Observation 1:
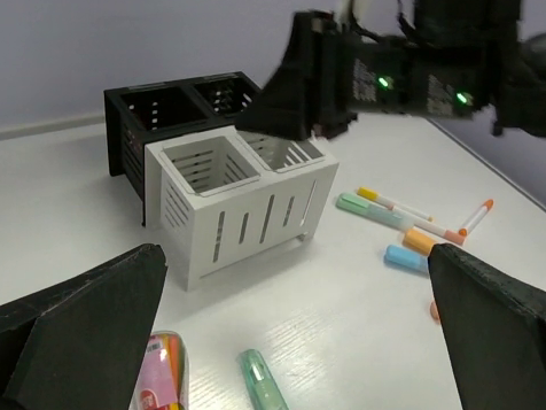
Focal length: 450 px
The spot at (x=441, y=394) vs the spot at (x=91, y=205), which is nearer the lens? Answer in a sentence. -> Between the spot at (x=91, y=205) and the spot at (x=441, y=394), the nearer to the camera turns out to be the spot at (x=441, y=394).
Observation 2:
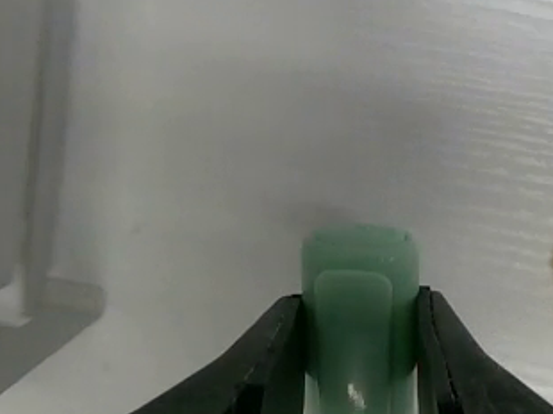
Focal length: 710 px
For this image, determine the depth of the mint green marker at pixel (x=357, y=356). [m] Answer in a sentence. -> The distance from the camera to the mint green marker at pixel (x=357, y=356) comes out to 0.137 m.
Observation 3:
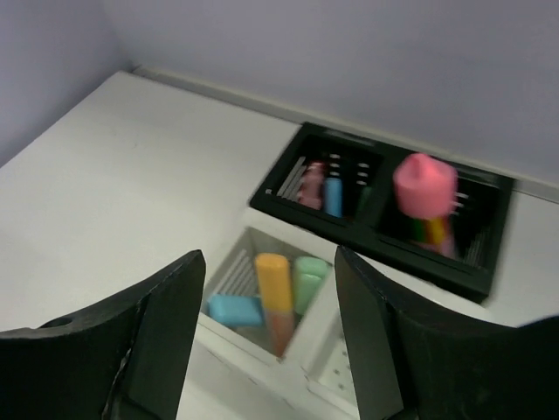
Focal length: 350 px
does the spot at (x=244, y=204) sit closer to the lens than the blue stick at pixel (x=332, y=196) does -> Nope
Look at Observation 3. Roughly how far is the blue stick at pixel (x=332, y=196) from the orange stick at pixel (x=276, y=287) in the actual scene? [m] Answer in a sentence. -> From the blue stick at pixel (x=332, y=196) to the orange stick at pixel (x=276, y=287) it is 0.127 m.
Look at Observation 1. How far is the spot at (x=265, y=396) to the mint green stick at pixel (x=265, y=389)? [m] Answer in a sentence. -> The segment joining the spot at (x=265, y=396) and the mint green stick at pixel (x=265, y=389) has a length of 0.007 m.
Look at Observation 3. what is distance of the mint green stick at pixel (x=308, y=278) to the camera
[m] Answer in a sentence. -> The estimated depth of the mint green stick at pixel (x=308, y=278) from the camera is 0.240 m.
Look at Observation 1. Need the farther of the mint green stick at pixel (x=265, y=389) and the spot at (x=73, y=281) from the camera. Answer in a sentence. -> Of the mint green stick at pixel (x=265, y=389) and the spot at (x=73, y=281), the more distant from the viewpoint is the mint green stick at pixel (x=265, y=389).
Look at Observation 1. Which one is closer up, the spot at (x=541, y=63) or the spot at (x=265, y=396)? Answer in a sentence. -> Weighing the spot at (x=541, y=63) against the spot at (x=265, y=396) for camera distance, the nearer is the spot at (x=541, y=63).
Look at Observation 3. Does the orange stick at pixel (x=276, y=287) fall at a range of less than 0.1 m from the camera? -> Nope
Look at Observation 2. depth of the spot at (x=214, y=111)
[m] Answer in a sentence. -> From where the picture was taken, the spot at (x=214, y=111) is about 0.189 m away.
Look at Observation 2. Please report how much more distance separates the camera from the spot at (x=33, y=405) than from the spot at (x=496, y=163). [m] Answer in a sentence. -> Seen from the camera, the spot at (x=33, y=405) lies further off than the spot at (x=496, y=163) by about 0.047 m.
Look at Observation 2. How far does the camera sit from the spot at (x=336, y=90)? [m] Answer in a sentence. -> The camera sees the spot at (x=336, y=90) at a depth of 0.181 m.
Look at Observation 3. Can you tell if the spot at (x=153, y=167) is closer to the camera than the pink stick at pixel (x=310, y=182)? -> Nope
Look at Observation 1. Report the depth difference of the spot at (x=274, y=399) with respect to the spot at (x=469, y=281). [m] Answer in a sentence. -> Taking the spot at (x=469, y=281) as the reference, the spot at (x=274, y=399) is farther away by 0.316 m.
